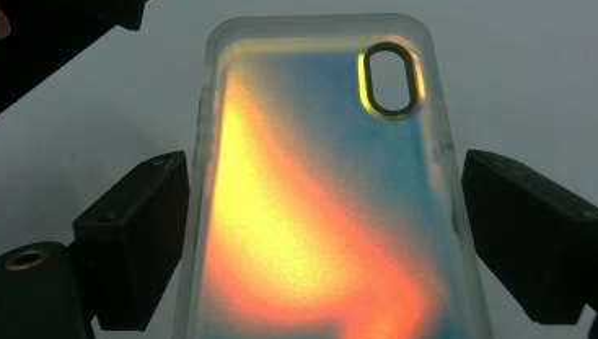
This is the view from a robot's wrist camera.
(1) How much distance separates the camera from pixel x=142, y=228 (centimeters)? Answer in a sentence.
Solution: Its depth is about 7.0 cm.
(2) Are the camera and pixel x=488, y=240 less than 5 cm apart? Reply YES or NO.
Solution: NO
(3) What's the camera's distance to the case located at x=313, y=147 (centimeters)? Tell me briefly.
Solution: Somewhere near 9.3 cm.
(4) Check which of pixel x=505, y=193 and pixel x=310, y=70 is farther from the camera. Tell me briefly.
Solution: Pixel x=310, y=70.
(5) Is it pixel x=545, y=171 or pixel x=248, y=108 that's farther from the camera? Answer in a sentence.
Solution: Pixel x=545, y=171 is farther.
